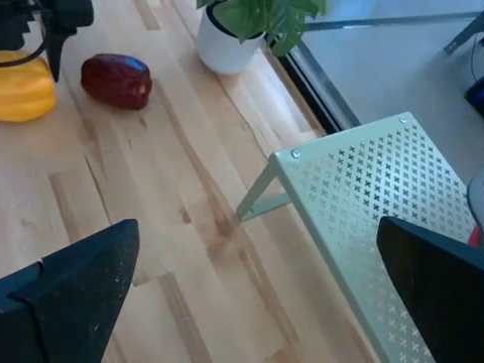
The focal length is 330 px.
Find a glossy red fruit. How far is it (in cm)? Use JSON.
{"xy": [115, 75], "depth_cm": 39.4}
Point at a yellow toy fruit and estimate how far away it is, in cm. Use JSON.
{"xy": [12, 90], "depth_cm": 34.6}
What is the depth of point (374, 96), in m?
2.099
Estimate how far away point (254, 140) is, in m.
0.485
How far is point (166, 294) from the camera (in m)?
0.349
